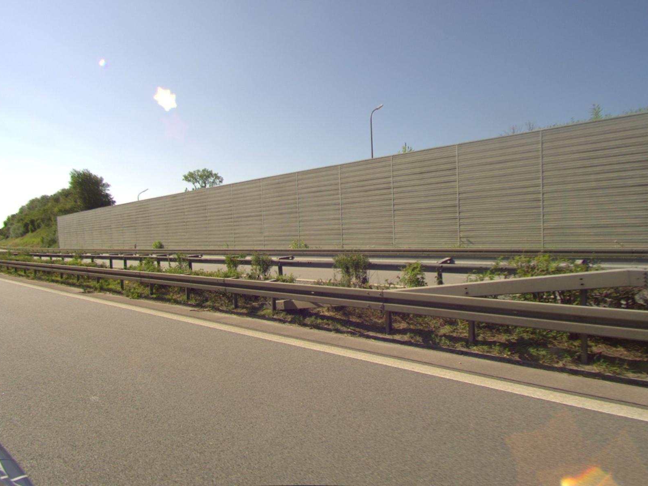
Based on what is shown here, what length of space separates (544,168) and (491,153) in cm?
257

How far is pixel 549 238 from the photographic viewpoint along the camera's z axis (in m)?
19.6

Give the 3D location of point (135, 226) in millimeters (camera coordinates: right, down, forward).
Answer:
(-23071, -1931, 48300)

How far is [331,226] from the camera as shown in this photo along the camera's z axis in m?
27.9

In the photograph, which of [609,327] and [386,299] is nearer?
[609,327]

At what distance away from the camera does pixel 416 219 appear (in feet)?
78.2

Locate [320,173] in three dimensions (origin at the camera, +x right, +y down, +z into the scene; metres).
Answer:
(-0.23, -4.74, 28.34)

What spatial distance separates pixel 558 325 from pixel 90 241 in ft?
219

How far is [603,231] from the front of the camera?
60.1ft

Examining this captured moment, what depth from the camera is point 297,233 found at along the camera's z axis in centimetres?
3002

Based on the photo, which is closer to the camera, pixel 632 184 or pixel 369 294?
pixel 369 294

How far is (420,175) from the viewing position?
77.1ft

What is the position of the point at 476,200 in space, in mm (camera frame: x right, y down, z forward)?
(7986, -2188, 21655)

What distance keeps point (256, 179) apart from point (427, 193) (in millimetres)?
14910

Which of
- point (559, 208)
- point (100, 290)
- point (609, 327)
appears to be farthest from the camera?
point (559, 208)

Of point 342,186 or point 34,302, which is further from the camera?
point 342,186

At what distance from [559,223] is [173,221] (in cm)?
3507

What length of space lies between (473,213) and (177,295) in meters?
16.3

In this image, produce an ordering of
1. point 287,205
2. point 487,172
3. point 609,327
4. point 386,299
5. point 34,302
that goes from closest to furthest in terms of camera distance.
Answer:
point 609,327
point 386,299
point 34,302
point 487,172
point 287,205

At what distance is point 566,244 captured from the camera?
19235mm

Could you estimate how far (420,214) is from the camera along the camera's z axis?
23624 mm

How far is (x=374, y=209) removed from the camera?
25.7m

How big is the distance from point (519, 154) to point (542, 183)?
177 centimetres
